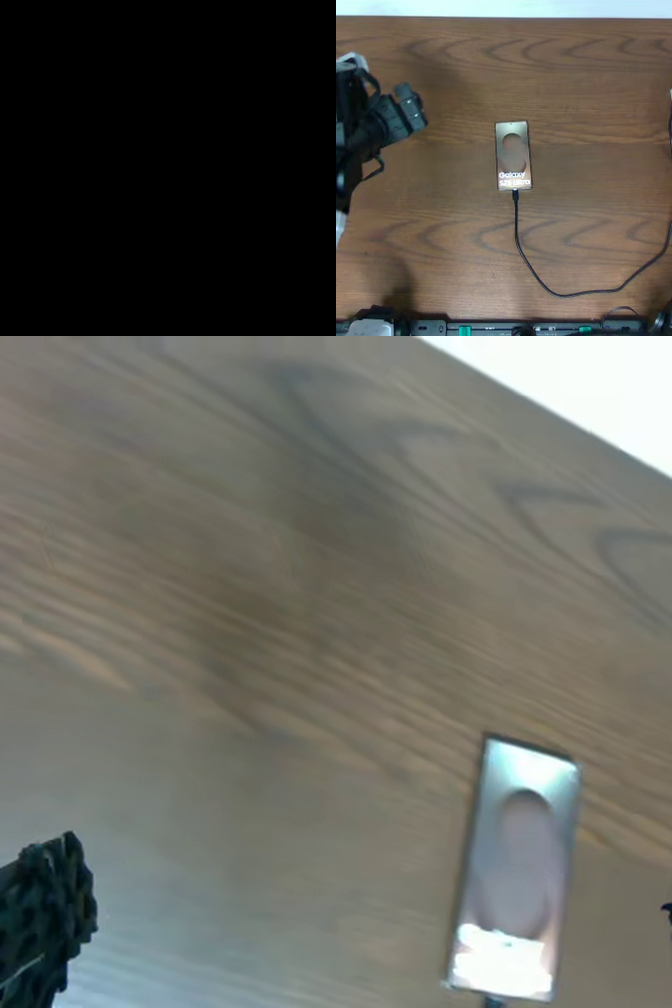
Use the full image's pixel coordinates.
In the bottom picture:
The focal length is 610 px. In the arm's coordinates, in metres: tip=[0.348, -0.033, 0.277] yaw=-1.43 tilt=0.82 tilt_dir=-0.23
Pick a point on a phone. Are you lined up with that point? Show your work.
Phone: pixel (516, 868)
Spot straight below the gripper: (204, 861)
Error right in the picture ≈ 0.203 m
Error up in the picture ≈ -0.003 m
Picture right, in the arm's axes = (cos(yaw), sin(yaw)) = (cos(-1.43), sin(-1.43)) = (0.140, -0.990)
Picture up, in the arm's axes = (-sin(yaw), cos(yaw)) = (0.990, 0.140)
Move = error right * picture right + error up * picture up = 0.203 * (0.140, -0.990) + (-0.003) * (0.990, 0.140) = (0.025, -0.201) m
Target = tip + move = (0.348, -0.033) + (0.025, -0.201) = (0.373, -0.234) m
Distance to move = sqrt(0.025^2 + (-0.201)^2) = 0.203 m
Lined up (within 0.02 m)? 0.203 >= 0.02, so no
